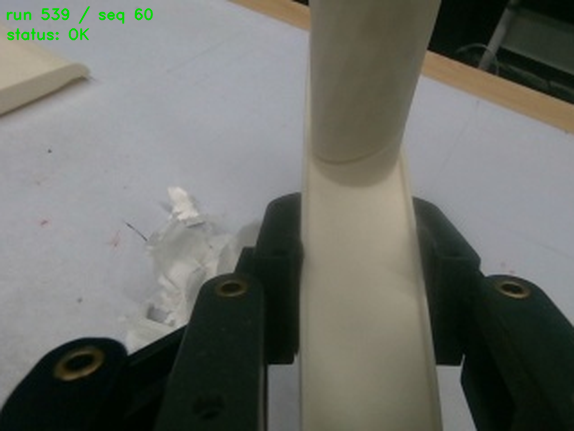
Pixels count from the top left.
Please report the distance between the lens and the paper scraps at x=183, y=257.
21.8 centimetres
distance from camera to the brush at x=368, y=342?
7.6 centimetres
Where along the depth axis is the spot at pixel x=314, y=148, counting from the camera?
10.2 centimetres
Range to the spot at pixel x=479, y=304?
6.8 centimetres
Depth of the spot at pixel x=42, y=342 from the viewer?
18.8 centimetres
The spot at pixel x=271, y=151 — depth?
28.4 centimetres
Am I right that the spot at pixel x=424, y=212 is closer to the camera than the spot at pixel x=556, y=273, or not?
yes
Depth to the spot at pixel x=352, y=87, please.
7.9 centimetres
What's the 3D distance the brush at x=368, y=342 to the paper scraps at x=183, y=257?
15.9 centimetres
